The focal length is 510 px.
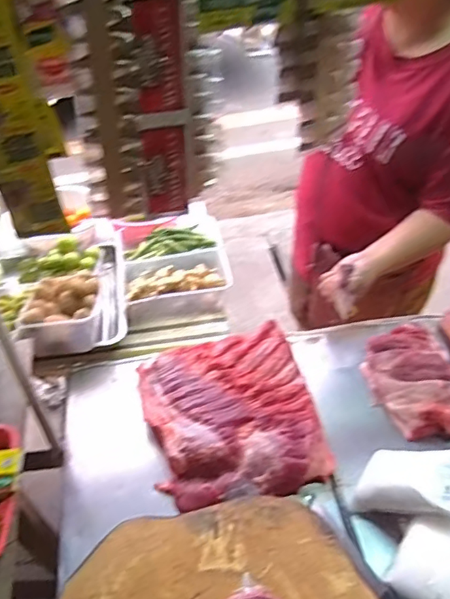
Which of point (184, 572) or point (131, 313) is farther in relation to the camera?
point (131, 313)

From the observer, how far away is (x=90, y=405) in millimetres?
990

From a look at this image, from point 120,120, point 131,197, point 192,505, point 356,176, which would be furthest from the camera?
point 356,176

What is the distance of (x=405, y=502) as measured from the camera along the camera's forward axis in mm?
756

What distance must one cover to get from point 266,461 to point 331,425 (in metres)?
0.178

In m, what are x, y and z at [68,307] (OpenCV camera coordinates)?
(-0.344, 0.022, 1.108)

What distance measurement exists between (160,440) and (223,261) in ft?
1.565

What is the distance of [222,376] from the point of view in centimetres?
97.4

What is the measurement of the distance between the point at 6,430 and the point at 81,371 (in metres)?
0.327

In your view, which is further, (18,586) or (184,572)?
(18,586)

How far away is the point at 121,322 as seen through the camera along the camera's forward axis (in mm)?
1115

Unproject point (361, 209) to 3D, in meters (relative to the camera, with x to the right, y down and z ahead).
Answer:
(0.280, -0.181, 1.116)

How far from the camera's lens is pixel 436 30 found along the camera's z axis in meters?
0.977

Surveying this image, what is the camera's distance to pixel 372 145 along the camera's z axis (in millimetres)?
1041

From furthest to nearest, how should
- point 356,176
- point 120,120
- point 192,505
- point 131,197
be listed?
1. point 356,176
2. point 192,505
3. point 131,197
4. point 120,120

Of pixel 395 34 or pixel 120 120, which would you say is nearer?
pixel 120 120

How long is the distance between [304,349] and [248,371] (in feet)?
0.629

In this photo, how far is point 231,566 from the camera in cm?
66.6

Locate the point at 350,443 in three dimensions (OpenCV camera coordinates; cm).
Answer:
(22.2, 26.1, 92.1)

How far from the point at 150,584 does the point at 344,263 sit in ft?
1.996

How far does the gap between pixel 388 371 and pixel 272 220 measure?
1.745 m

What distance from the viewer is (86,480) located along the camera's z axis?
0.856 m

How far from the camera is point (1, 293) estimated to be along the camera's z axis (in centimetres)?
122.5
